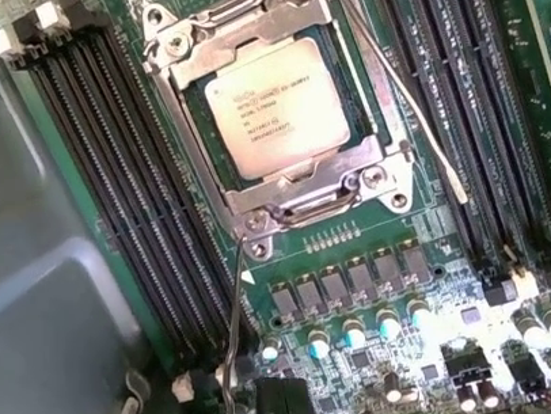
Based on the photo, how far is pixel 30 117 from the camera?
0.671ft

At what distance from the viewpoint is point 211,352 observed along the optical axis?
0.717 feet

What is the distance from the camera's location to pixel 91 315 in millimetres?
207

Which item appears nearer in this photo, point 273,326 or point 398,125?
point 398,125

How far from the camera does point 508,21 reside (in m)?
0.17

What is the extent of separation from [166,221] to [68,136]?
0.05 metres

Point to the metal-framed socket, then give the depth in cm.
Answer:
(202, 40), 18.9 cm

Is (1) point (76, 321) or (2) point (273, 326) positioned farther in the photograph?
(2) point (273, 326)

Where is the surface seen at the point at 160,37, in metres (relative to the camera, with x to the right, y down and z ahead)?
(-0.041, -0.060, 0.189)

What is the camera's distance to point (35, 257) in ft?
0.60

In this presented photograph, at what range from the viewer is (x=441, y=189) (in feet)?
0.65

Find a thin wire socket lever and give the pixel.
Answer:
(234, 331)

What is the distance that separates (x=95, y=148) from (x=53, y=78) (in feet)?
0.10

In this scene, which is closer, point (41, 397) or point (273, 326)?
point (41, 397)

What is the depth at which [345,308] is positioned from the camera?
0.21 m

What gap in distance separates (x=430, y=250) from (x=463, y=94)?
5.8 cm

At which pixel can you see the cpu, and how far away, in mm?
(277,109), 188 mm

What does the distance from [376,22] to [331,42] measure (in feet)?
0.05

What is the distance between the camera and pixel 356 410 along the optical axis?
0.23 meters

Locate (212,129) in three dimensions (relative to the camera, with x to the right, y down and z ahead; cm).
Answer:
(-2.4, -2.9, 19.9)
